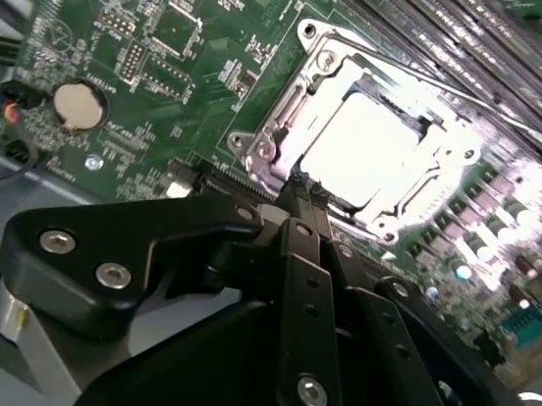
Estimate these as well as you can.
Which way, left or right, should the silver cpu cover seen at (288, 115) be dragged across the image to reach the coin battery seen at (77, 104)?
Left
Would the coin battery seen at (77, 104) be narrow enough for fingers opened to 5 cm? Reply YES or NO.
YES
